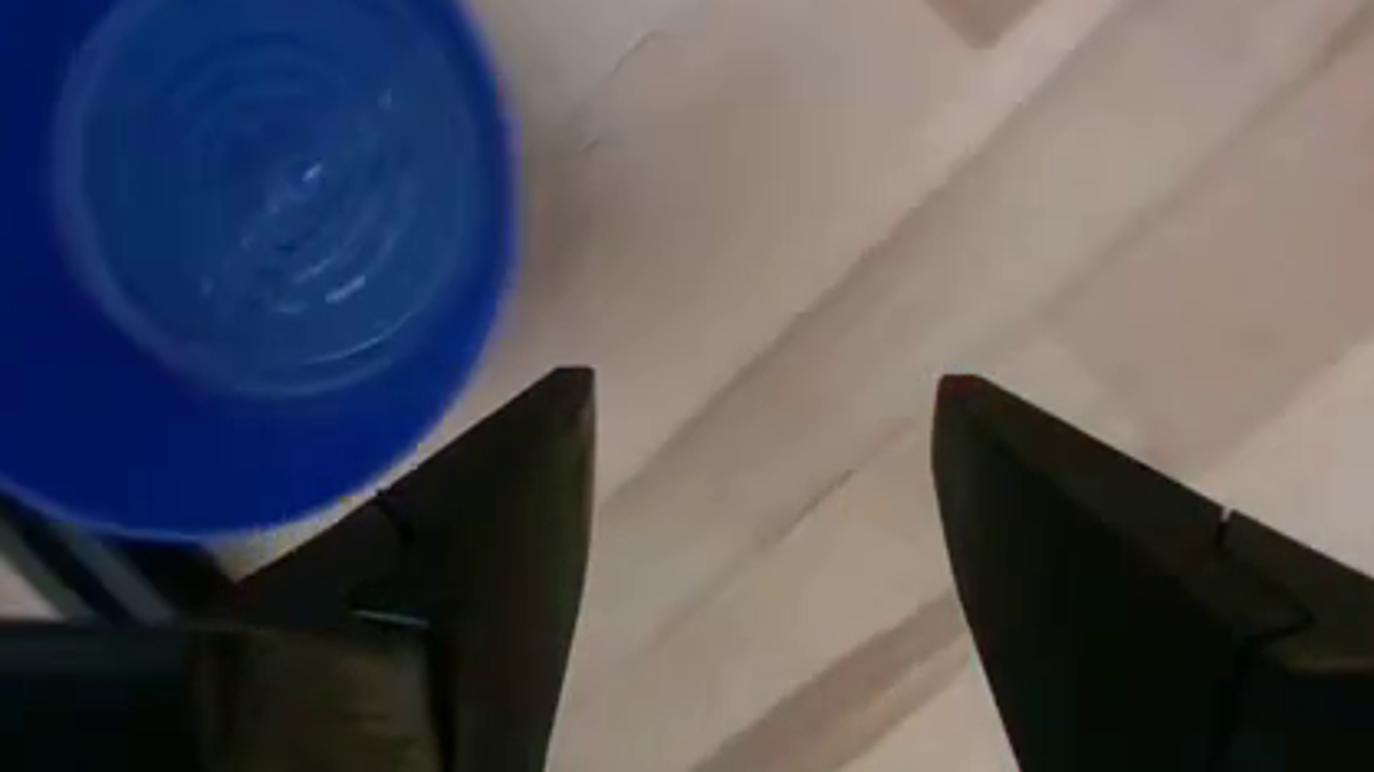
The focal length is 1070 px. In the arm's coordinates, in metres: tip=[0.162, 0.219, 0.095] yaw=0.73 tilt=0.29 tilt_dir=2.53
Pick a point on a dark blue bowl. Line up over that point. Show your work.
Dark blue bowl: at (165, 169)
Going straight down, the gripper lands at: (751, 295)
Offset right in the image ≈ -0.115 m
Offset up in the image ≈ 0.025 m
Image right, in the arm's axes = (cos(yaw), sin(yaw)) = (cos(0.73), sin(0.73)) = (0.745, 0.667)
Image up, in the arm's axes = (-sin(yaw), cos(yaw)) = (-0.667, 0.745)
Move = offset right · image right + offset up · image up = -0.115 · (0.745, 0.667) + 0.025 · (-0.667, 0.745) = (-0.102, -0.058) m
Target = tip + move = (0.162, 0.219) + (-0.102, -0.058) = (0.060, 0.161) m
Distance to move = √((-0.102)² + (-0.058)²) = 0.117 m
Lined up before the move (within 0.02 m)? 0.117 ≥ 0.02, so no
